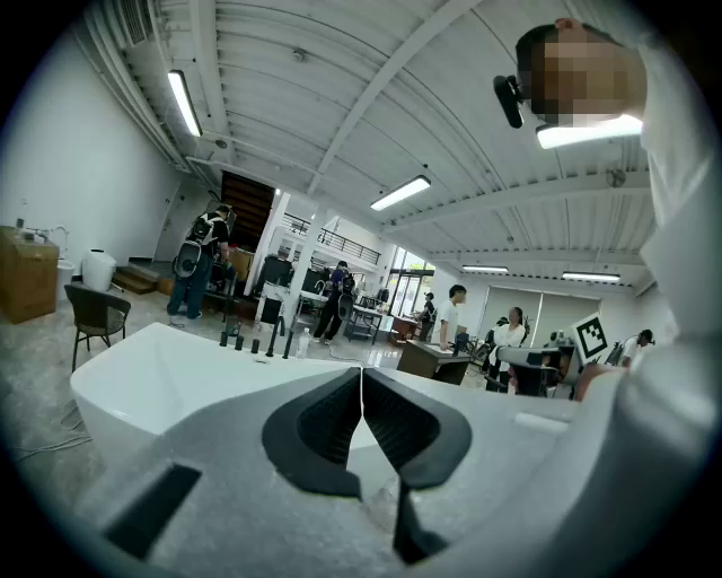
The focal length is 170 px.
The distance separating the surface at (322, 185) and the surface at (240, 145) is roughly 1.6 metres.
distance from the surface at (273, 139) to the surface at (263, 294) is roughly 2.4 metres
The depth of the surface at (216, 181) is 2.9 metres.
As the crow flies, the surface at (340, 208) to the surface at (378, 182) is 1.2 metres.
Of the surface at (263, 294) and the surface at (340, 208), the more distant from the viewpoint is the surface at (340, 208).
